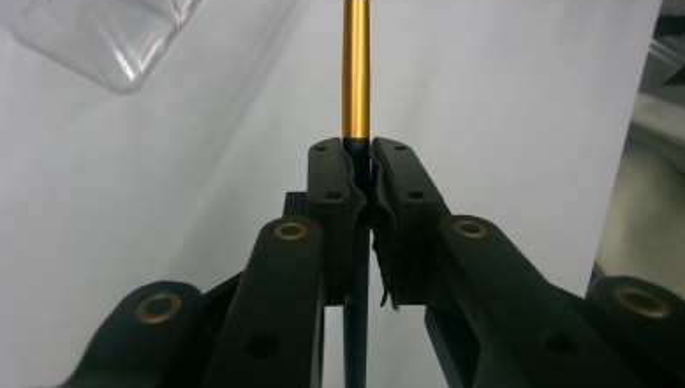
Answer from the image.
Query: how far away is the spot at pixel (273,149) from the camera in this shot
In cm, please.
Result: 17.5
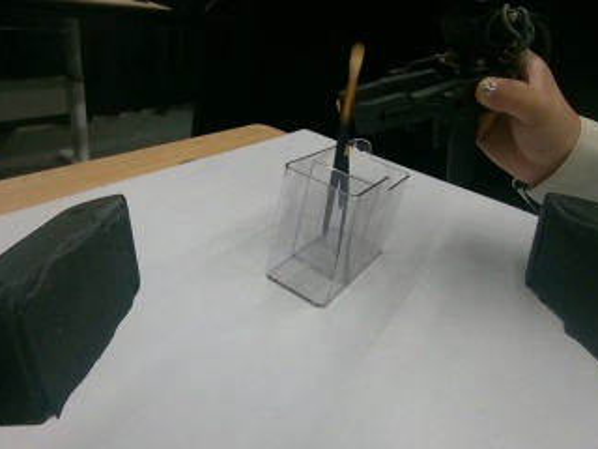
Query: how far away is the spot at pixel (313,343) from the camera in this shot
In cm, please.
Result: 28.9
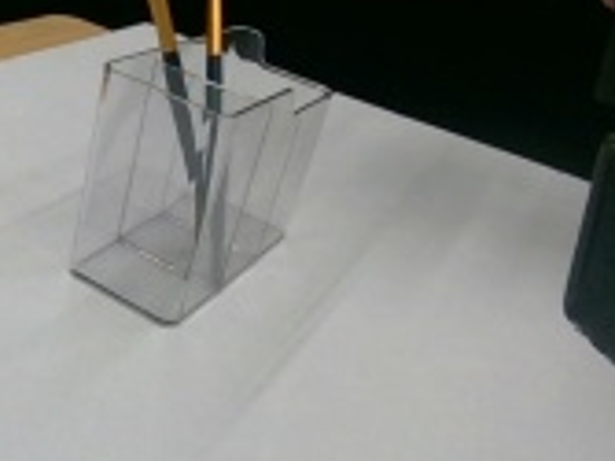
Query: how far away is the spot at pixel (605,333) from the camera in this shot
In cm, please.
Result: 8.9
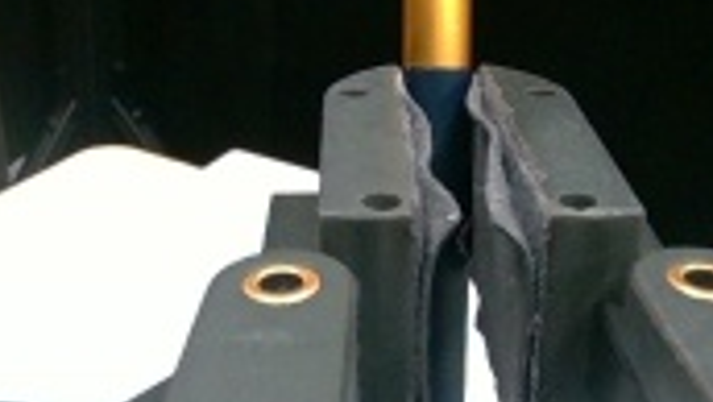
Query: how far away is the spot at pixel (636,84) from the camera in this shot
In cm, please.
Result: 80.9
